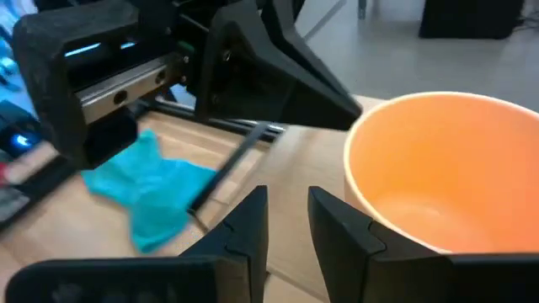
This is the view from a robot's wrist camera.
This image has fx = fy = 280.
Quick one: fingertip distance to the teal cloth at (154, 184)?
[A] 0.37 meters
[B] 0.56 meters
A
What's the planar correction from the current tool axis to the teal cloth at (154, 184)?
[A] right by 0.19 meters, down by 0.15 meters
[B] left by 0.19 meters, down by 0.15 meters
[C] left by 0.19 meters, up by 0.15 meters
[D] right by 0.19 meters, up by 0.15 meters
B
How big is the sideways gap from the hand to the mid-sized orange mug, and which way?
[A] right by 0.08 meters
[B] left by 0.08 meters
A
